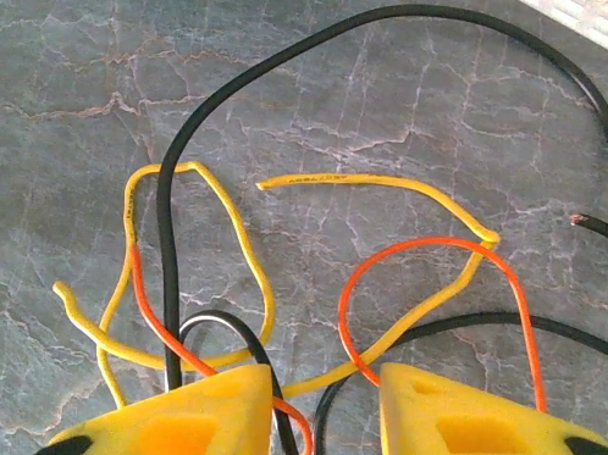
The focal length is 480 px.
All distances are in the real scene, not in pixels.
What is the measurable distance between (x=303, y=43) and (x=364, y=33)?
0.020 meters

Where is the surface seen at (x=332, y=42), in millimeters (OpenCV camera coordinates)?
(9, -60, 151)

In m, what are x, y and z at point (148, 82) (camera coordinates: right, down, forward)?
(-0.055, -0.052, 0.169)

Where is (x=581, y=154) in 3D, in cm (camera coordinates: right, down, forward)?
(7.8, -2.1, 13.0)

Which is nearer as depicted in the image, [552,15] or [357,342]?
[552,15]

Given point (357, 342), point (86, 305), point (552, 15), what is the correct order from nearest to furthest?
1. point (552, 15)
2. point (357, 342)
3. point (86, 305)

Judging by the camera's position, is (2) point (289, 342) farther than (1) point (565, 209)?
Yes

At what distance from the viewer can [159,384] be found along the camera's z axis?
0.165 meters

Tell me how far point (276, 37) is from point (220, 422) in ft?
0.412

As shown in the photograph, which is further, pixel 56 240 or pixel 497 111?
pixel 56 240

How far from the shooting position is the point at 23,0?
0.186 metres

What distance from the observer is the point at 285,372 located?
153mm

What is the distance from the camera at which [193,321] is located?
0.159m

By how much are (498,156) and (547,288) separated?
0.040 m

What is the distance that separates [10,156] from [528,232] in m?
0.186

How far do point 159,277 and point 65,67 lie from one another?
88 mm

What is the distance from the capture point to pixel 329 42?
0.151m

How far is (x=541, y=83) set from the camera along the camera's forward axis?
13.3cm

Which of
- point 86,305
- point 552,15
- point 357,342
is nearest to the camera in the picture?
point 552,15

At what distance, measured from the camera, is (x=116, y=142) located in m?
0.172

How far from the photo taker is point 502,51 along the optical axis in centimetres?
13.6

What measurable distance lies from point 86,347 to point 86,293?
0.74 inches

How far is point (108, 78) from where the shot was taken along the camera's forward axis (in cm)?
17.4
